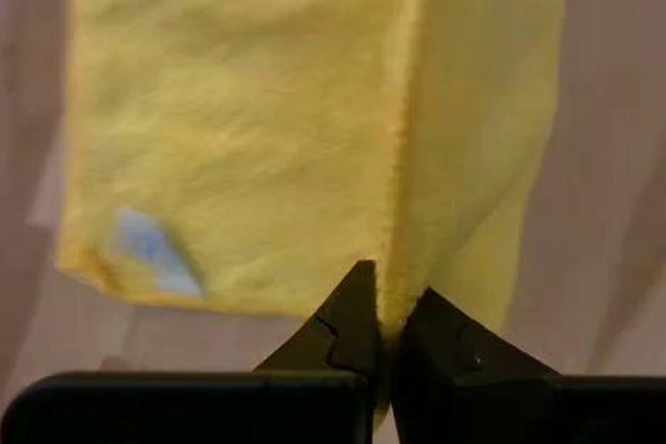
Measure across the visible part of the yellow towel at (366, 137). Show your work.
Physical span ≈ 17.9 cm
Opposite edges: (70, 123), (542, 146)
Span in the image = √((542 - 70)² + (146 - 123)²) = 473 px
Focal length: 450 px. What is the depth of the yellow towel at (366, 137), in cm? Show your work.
Depth = focal length · physical span / span in the image = 450 · 17.9 / 473 = 17.0 cm
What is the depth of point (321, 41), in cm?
16.5
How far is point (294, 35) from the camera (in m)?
0.165
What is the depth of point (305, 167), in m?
0.170
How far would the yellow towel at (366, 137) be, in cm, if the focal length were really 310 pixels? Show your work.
Depth = focal length · physical span / span in the image = 310 · 17.9 / 473 = 11.7 cm
